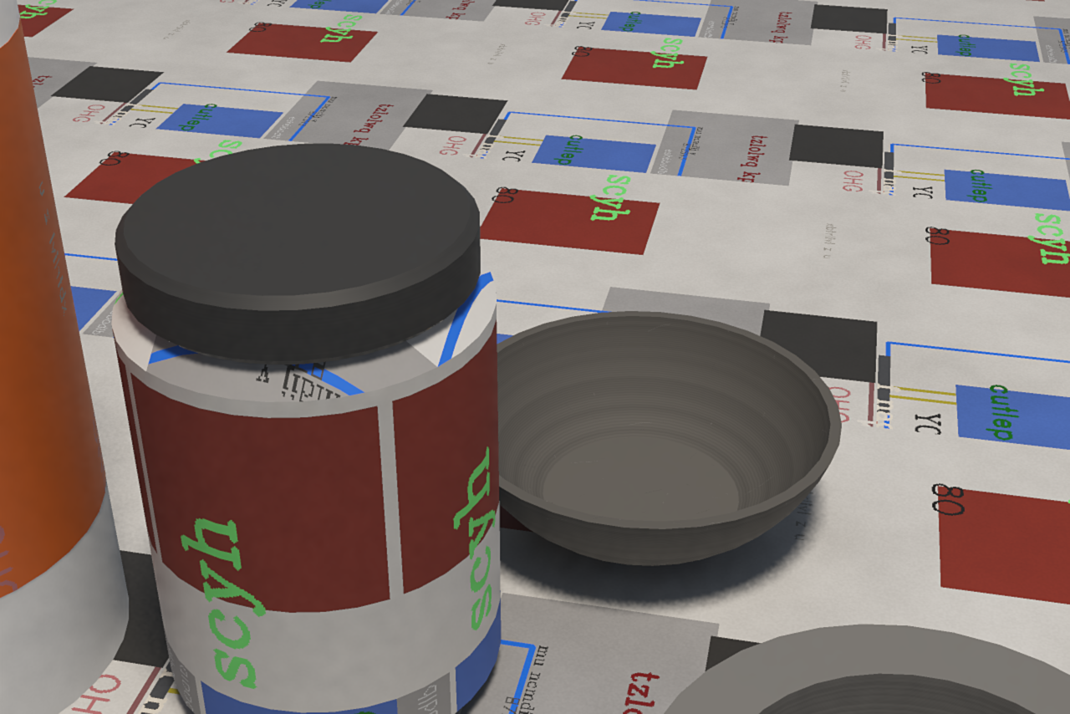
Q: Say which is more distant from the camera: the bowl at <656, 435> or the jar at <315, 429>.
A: The bowl.
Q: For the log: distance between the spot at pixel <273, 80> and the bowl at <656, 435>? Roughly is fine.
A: Approx. 34 cm.
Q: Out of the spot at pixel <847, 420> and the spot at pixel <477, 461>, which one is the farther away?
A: The spot at pixel <847, 420>.
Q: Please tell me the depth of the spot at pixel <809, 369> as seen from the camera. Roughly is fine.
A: Approx. 42 cm.
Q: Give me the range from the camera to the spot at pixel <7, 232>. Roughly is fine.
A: Approx. 29 cm.
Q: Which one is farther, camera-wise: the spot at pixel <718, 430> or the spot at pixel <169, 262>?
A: The spot at pixel <718, 430>.
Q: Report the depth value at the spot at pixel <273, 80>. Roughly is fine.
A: Approx. 69 cm.
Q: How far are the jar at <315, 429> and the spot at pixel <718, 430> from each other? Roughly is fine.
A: Approx. 18 cm.
